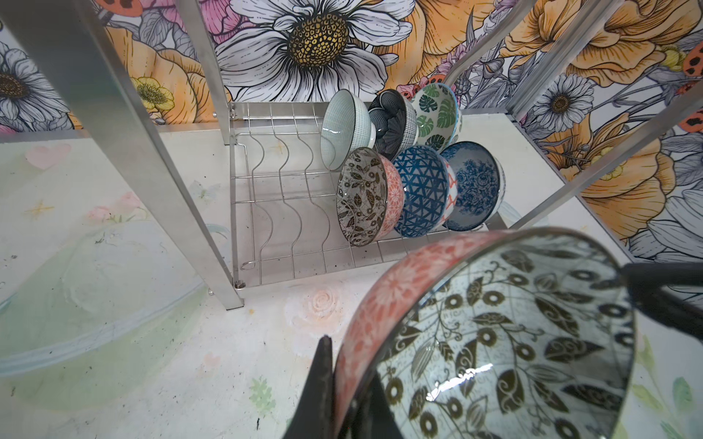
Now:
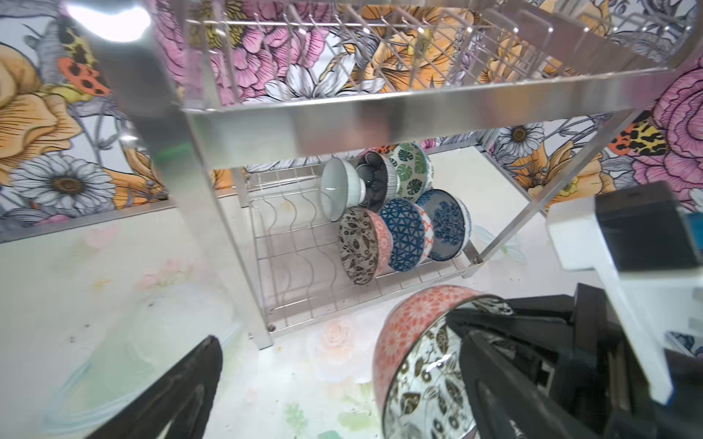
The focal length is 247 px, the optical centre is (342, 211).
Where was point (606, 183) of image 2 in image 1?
[664, 166]
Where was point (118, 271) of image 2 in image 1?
[63, 198]
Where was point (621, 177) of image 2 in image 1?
[685, 160]
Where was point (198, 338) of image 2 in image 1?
[150, 288]
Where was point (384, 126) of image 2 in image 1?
moved
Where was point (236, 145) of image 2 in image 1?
moved
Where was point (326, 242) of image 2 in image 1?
[321, 194]
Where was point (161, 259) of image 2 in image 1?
[118, 190]
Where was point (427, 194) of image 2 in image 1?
[451, 148]
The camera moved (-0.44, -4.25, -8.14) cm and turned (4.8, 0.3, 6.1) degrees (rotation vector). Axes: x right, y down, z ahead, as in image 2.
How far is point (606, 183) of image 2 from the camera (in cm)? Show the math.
In image 1: (664, 166)
Lens distortion: small
With the camera's turn undone = (664, 166) rotated by (-4.8, -0.3, -6.1) degrees = (650, 154)
Parallax in x = 650 − 606 = 44 px
Pixels from centre = 650 − 342 = 308 px
Depth = (focal length × move right − pixels from centre × move ahead) / parallax = (247 × (-0.44) − 308 × (-8.14)) / 44 = (-108.68 − (-2507.12)) / 44 = 2398.44 / 44 = 54.5 cm
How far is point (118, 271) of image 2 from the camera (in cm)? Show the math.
In image 1: (63, 198)
Lens distortion: small
With the camera's turn undone = (63, 198) rotated by (-4.8, -0.3, -6.1) degrees = (60, 249)
Parallax in x = 60 − 118 = -58 px
Pixels from centre = 60 − 342 = -282 px
Depth = (focal length × move right − pixels from centre × move ahead) / parallax = (247 × (-0.44) − (-282) × (-8.14)) / (-58) = (-108.68 − 2295.48) / (-58) = -2404.16 / (-58) = 41.5 cm
